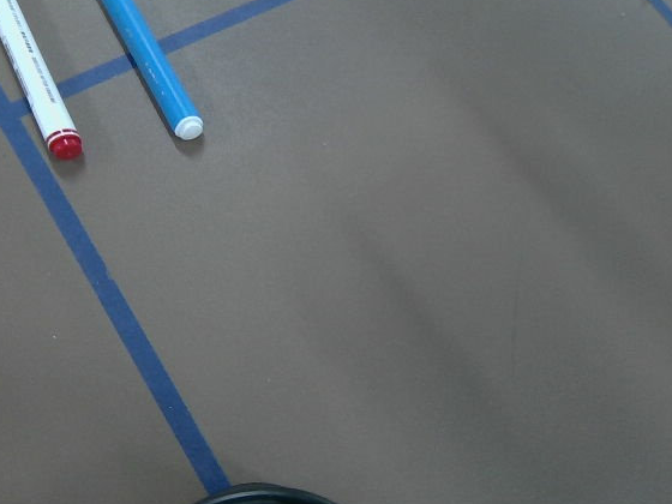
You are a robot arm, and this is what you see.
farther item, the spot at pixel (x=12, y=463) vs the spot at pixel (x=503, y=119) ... The spot at pixel (x=503, y=119)
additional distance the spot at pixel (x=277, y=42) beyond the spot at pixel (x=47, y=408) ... 82 millimetres
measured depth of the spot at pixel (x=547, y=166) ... 322 millimetres
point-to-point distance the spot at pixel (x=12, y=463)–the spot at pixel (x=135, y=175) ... 141 millimetres
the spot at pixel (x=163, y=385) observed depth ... 250 millimetres
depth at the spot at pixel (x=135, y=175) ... 281 millimetres
